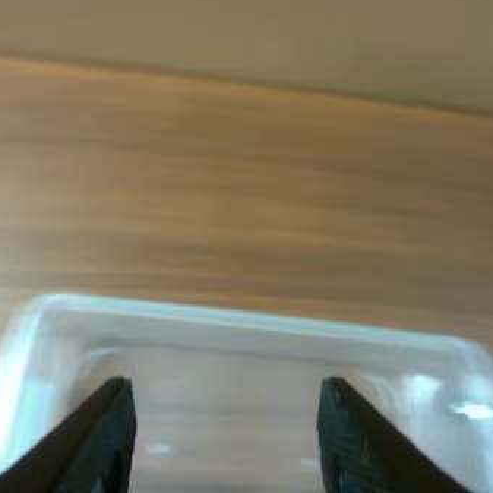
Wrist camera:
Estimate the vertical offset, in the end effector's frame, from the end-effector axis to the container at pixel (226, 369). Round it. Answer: Shift 0.21m down.
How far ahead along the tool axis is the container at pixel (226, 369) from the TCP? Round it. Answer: Around 0.24m forward.
